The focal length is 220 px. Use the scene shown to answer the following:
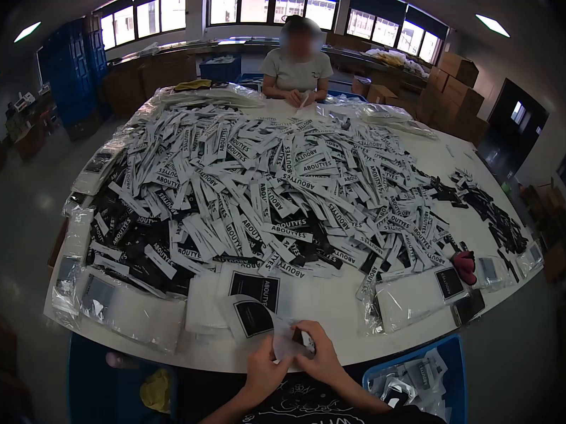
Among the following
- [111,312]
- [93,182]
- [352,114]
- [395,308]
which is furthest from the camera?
[352,114]

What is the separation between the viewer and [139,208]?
48.7 cm

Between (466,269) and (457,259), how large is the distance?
1.78 inches

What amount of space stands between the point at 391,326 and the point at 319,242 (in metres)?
0.270

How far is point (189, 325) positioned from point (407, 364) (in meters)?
0.669

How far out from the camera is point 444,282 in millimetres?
437

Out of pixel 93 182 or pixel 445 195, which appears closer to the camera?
pixel 93 182

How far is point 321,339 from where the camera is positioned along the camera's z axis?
0.322m

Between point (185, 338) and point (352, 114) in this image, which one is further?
point (352, 114)

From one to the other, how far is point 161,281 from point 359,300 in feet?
1.481

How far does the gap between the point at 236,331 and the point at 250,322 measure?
0.035 m

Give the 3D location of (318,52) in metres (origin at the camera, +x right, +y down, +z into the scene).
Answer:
(0.203, -0.911, 0.976)

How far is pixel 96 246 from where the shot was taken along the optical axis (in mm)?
408

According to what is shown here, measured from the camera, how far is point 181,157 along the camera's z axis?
0.544m

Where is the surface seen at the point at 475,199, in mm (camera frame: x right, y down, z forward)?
(910, -56, 722)

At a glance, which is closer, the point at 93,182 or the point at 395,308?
the point at 395,308

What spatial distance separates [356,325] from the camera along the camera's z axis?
1.361 feet

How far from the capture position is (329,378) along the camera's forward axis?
0.281m

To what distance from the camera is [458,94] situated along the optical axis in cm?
200.9

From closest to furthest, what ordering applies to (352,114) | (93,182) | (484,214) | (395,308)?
(395,308), (93,182), (484,214), (352,114)

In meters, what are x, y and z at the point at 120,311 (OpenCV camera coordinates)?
(-0.344, 0.210, 0.325)

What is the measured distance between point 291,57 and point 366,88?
2.391 meters

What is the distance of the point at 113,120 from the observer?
1967 mm
